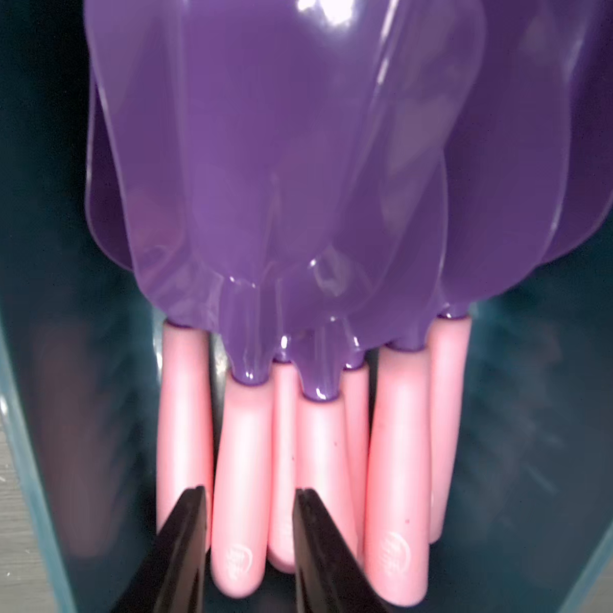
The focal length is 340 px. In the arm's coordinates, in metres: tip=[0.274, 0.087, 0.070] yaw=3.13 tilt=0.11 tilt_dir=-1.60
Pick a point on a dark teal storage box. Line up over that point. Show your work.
Dark teal storage box: pixel (603, 350)
Going straight down, the gripper lands at: (258, 435)
Error right in the image ~ 0.101 m
Error up in the image ~ 0.036 m
Image right, in the arm's axes = (cos(yaw), sin(yaw)) = (cos(3.13), sin(3.13)) = (-1.000, 0.012)
Image up, in the arm's axes = (-sin(yaw), cos(yaw)) = (-0.012, -1.000)
Move = error right * image right + error up * image up = 0.101 * (-1.000, 0.012) + 0.036 * (-0.012, -1.000) = (-0.101, -0.035) m
Goal = tip + move = (0.274, 0.087) + (-0.101, -0.035) = (0.173, 0.052) m
Length of the move = sqrt((-0.101)**2 + (-0.035)**2) = 0.107 m
Lined up before moving (within 0.02 m)? 0.107 >= 0.02, so no
